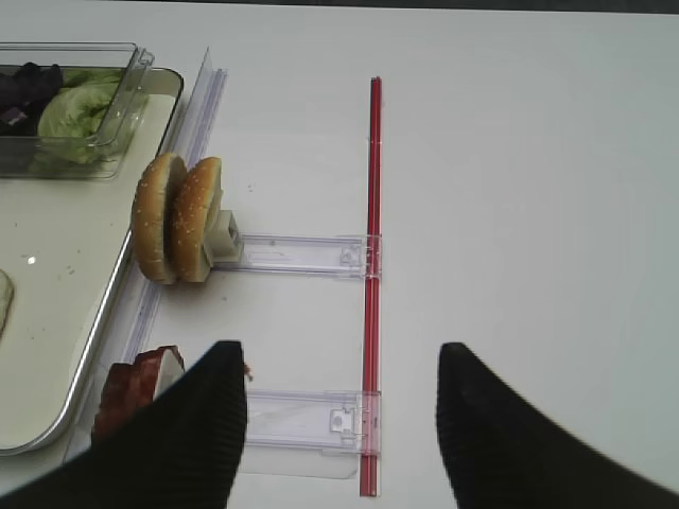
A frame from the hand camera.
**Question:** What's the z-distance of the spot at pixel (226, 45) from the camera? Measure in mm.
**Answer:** 579 millimeters or so.

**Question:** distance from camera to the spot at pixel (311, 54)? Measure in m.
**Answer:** Looks like 0.57 meters.

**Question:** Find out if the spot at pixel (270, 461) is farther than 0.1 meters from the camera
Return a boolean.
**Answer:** true

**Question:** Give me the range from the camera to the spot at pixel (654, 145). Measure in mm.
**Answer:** Approximately 485 millimeters.

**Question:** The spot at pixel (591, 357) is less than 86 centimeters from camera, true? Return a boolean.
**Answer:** true

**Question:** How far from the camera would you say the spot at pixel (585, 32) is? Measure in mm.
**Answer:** 598 millimeters from the camera.

